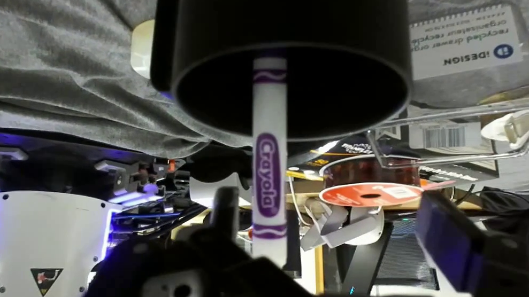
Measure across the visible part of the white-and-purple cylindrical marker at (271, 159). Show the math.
Real size: about 1.3 cm
Opposite edges: (253, 159), (286, 159)
Size in pixels = 286 - 253 = 33 px
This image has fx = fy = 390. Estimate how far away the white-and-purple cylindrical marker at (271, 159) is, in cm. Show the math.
Depth = focal length * real size / size in pixels = 390 * 1.3 / 33 = 15.4 cm
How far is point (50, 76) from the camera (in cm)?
32.7
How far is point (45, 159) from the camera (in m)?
0.531
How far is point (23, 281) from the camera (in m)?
0.492
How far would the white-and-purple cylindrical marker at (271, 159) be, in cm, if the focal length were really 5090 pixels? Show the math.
Depth = focal length * real size / size in pixels = 5090 * 1.3 / 33 = 200.5 cm
